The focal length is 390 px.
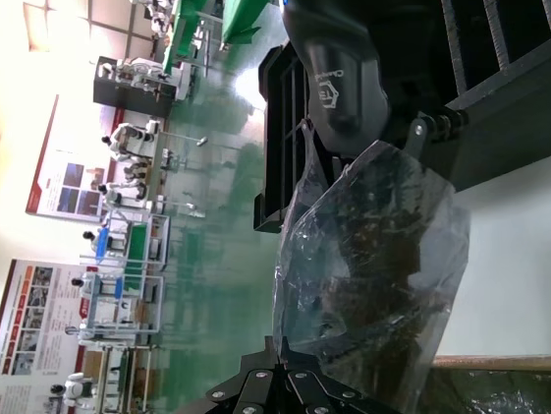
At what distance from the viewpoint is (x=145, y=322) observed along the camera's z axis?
6.35 m

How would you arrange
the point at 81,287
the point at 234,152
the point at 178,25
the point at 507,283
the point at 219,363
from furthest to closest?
the point at 81,287 > the point at 178,25 > the point at 234,152 > the point at 219,363 > the point at 507,283

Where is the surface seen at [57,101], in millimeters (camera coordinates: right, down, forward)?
(-4502, -2169, 7745)

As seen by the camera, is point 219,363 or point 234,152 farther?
point 234,152

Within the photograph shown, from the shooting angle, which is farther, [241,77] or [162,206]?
[162,206]

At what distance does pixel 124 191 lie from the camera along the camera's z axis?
22.708ft

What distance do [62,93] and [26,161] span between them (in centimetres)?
166.8

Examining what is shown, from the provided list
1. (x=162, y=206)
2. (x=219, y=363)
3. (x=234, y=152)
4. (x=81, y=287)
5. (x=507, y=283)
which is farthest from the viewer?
(x=162, y=206)

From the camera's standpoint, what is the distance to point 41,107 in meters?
7.59

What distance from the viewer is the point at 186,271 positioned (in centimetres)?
517.0

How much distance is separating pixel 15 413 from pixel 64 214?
342.6cm

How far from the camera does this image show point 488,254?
1.414ft

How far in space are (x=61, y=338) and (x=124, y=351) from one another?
1630 millimetres

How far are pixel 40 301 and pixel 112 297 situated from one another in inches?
58.22

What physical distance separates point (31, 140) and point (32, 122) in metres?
0.39

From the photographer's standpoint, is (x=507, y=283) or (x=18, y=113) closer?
(x=507, y=283)

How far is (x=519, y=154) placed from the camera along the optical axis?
392 mm

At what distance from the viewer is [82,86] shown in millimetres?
8066

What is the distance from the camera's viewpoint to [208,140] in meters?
5.21

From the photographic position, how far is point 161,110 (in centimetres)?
804.6

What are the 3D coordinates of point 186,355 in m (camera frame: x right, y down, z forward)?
(-1.058, 1.755, 4.504)

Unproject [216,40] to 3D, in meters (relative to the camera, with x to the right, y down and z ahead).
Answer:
(-0.884, -2.484, 5.728)

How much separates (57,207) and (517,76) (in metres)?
8.16
